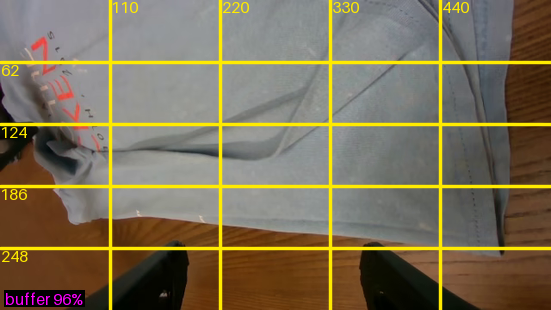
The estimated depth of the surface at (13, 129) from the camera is 0.430 m.
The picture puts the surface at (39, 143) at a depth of 0.477 m.
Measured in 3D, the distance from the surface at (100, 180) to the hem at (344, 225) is 0.396 m.
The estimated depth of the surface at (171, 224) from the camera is 0.377 m.
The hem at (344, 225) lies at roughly 0.220 m from the camera.
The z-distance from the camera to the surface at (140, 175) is 0.363 m.
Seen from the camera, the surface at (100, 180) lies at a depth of 0.439 m.
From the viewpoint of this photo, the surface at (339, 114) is 0.185 m away.
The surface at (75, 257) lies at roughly 0.748 m from the camera.
